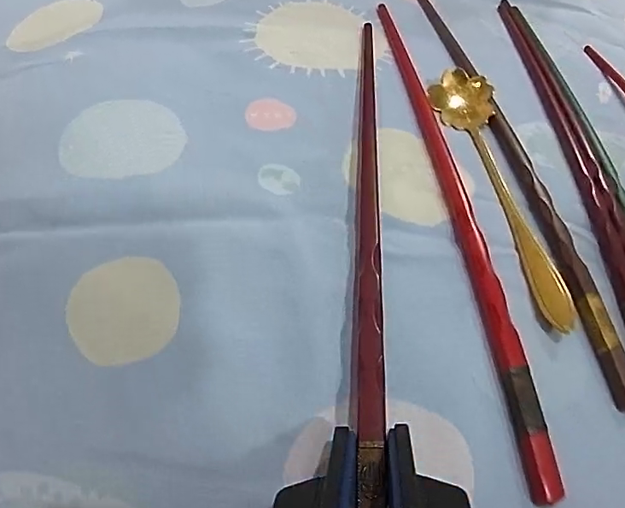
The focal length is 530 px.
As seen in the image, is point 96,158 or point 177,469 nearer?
point 177,469

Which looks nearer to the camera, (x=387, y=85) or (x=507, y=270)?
(x=507, y=270)

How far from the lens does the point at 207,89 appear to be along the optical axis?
0.664ft

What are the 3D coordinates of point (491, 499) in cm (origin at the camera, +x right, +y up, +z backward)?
(4.6, -6.3, -12.0)

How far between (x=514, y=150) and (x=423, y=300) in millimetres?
83

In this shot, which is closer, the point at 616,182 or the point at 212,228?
the point at 212,228

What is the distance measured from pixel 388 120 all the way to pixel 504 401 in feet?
0.380

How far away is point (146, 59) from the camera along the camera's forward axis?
213 mm

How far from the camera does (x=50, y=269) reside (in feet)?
0.488

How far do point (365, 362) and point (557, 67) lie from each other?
200 mm

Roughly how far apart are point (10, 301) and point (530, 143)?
0.660ft

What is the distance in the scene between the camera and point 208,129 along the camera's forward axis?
18.9cm

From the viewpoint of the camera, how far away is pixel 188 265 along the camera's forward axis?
0.154 metres

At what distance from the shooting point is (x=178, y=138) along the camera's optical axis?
0.185 meters

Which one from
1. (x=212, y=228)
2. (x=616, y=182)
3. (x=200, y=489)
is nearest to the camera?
(x=200, y=489)

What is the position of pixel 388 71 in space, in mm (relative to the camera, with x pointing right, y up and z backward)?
(32, 81, -220)

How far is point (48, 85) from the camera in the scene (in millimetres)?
201

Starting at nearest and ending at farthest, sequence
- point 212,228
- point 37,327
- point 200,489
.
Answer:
point 200,489 → point 37,327 → point 212,228

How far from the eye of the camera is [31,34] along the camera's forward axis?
0.226 m

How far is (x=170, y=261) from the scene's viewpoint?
0.505 ft

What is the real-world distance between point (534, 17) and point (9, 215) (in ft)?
0.948

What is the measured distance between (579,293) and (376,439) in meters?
0.087

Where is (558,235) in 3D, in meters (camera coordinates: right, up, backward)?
(0.086, 0.008, -0.170)
